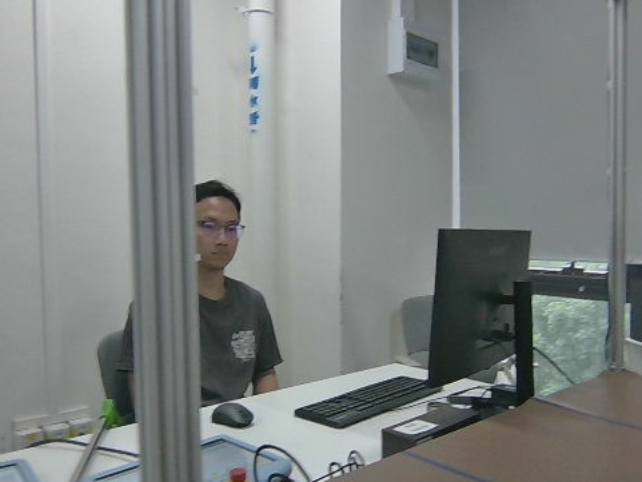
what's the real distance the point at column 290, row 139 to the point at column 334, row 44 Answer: Somewhere around 0.45 metres.
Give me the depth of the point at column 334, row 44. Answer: Roughly 2.60 metres from the viewpoint.
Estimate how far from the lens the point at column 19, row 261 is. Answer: Depth: 2.38 metres.
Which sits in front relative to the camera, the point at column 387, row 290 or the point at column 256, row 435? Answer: The point at column 256, row 435 is nearer.
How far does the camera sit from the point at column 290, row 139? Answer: 2.77 metres from the camera.
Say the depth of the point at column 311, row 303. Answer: It's roughly 2.71 metres from the lens.
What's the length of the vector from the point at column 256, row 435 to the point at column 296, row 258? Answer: That's roughly 1.50 metres.
